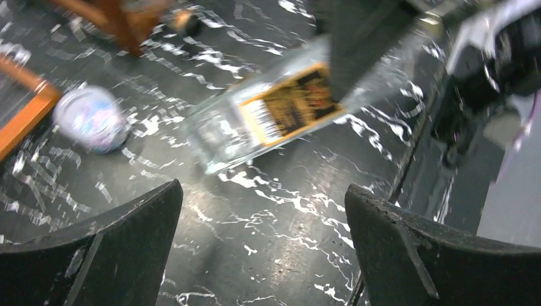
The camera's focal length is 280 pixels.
Do the jaws appear to the right of the small jar?
Options: Yes | No
Yes
Going from the small jar @ x=89, y=118 to the wine rack @ x=124, y=16, what are the camera-frame left/right, up/down and forward/back distances?
Options: right 27 millimeters; up 119 millimeters; forward 19 millimeters | left 27 millimeters; up 119 millimeters; forward 19 millimeters | left 27 millimeters; down 119 millimeters; forward 19 millimeters | right 27 millimeters; down 119 millimeters; forward 19 millimeters
right 27 millimeters; up 119 millimeters; forward 19 millimeters
